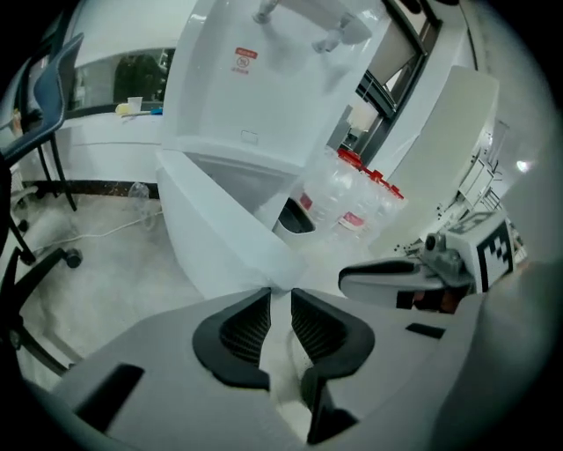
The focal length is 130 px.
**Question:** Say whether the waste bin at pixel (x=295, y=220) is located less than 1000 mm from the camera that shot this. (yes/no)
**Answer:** yes

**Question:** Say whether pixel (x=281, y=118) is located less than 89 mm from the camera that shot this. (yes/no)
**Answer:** no

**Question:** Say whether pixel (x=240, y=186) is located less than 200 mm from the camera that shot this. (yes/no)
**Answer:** no

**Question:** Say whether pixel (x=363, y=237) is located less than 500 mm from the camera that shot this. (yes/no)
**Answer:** no

